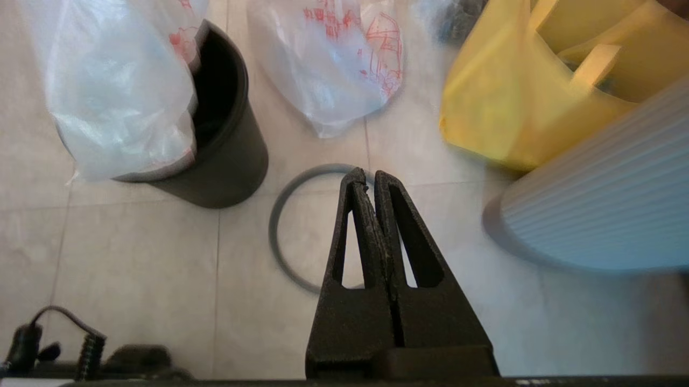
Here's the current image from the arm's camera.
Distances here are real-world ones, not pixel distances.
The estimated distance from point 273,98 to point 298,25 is 17.2 cm.
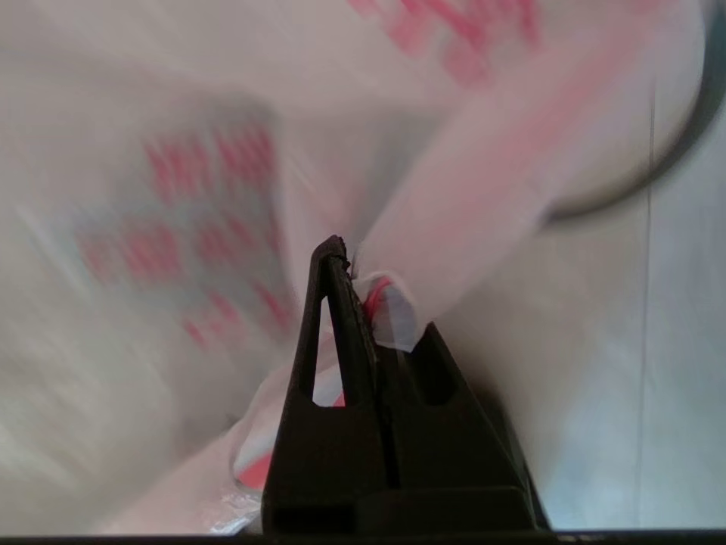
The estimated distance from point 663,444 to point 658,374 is 12.4 cm.
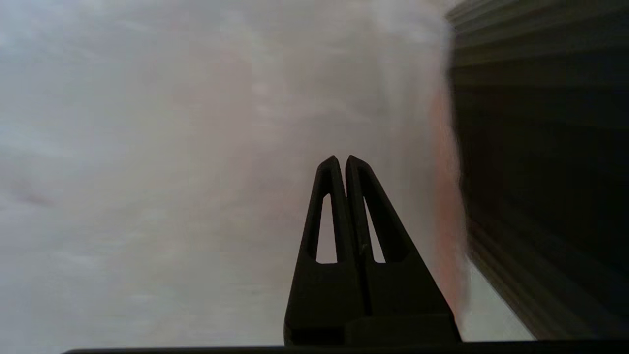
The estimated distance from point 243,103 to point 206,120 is 2.9 cm.
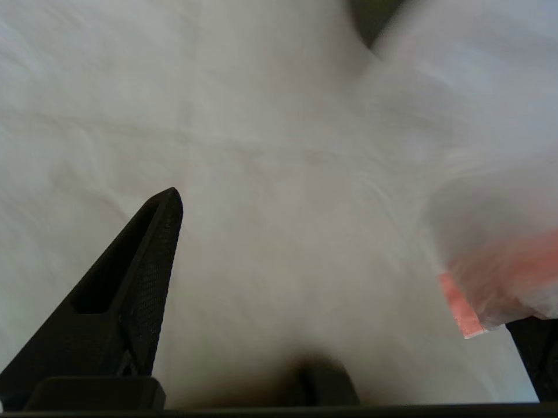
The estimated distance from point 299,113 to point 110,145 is 19.5 cm.
